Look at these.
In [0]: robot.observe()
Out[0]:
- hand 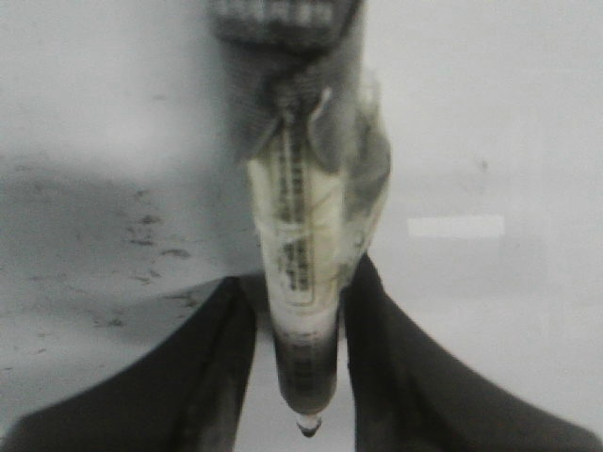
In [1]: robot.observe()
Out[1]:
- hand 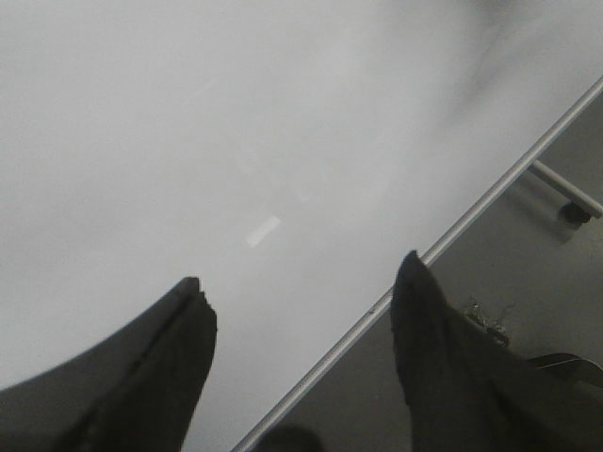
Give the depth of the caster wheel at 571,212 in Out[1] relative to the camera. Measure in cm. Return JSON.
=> {"value_cm": 118.0}
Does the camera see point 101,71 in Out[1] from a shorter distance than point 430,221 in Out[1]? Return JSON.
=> {"value": true}
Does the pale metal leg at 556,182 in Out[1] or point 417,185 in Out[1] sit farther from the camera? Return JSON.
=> {"value": "pale metal leg at 556,182 in Out[1]"}
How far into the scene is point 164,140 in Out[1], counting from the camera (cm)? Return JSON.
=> {"value_cm": 27.9}
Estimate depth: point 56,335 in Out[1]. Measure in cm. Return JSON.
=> {"value_cm": 28.3}
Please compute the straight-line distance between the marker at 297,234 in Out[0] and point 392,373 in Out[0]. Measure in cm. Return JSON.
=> {"value_cm": 2.8}
